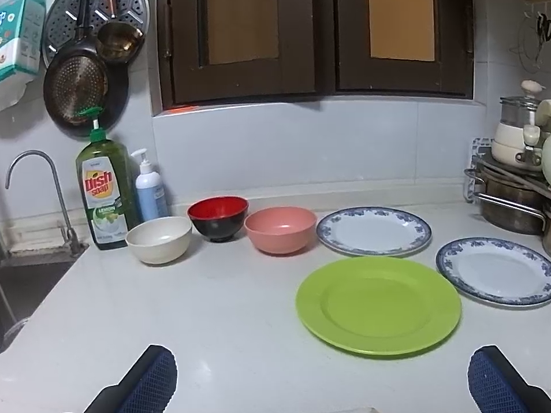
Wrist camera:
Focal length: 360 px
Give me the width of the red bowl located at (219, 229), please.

99 millimetres

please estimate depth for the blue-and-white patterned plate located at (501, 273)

525 millimetres

